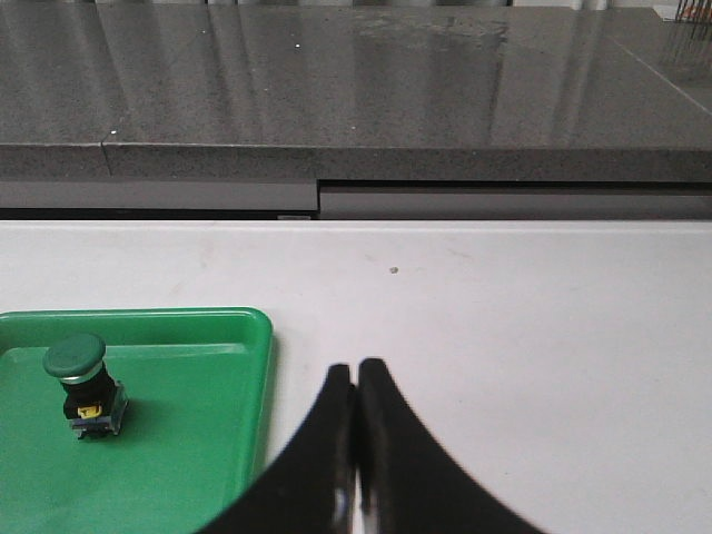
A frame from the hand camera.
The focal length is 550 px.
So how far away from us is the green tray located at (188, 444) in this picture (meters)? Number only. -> 0.403
